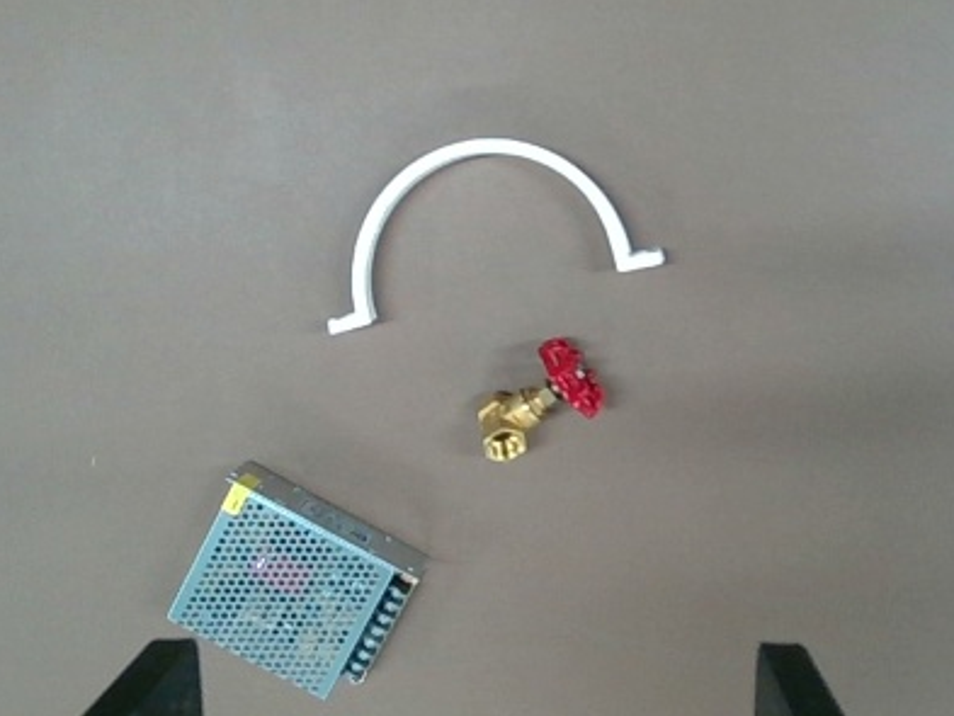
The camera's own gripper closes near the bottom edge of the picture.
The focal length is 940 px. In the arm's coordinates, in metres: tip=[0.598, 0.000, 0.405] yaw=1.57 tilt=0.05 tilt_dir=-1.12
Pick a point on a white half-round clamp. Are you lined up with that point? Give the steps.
White half-round clamp: at (629, 258)
Spot straight below the gripper: (547, 379)
Error right in the image: about 0.048 m
Error up in the image: about 0.067 m
Image right, in the arm's axes = (cos(yaw), sin(yaw)) = (cos(1.57), sin(1.57)) = (0.001, 1.000)
Image up, in the arm's axes = (-sin(yaw), cos(yaw)) = (-1.000, 0.001)
Move = error right * image right + error up * image up = 0.048 * (0.001, 1.000) + 0.067 * (-1.000, 0.001) = (-0.067, 0.048) m
Goal = tip + move = (0.598, 0.000) + (-0.067, 0.048) = (0.531, 0.048) m
Distance to move = sqrt((-0.067)^2 + 0.048^2) = 0.082 m
Lined up (within 0.02 m)? 0.082 >= 0.02, so no
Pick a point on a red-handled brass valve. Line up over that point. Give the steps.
Red-handled brass valve: at (510, 413)
Spot straight below the gripper: (547, 379)
Error right in the image: about -0.022 m
Error up in the image: about -0.022 m
Image right, in the arm's axes = (cos(yaw), sin(yaw)) = (cos(1.57), sin(1.57)) = (0.001, 1.000)
Image up, in the arm's axes = (-sin(yaw), cos(yaw)) = (-1.000, 0.001)
Move = error right * image right + error up * image up = -0.022 * (0.001, 1.000) + (-0.022) * (-1.000, 0.001) = (0.022, -0.022) m
Goal = tip + move = (0.598, 0.000) + (0.022, -0.022) = (0.620, -0.022) m
Distance to move = sqrt(0.022^2 + (-0.022)^2) = 0.031 m
Lined up already (within 0.02 m)? 0.031 >= 0.02, so no
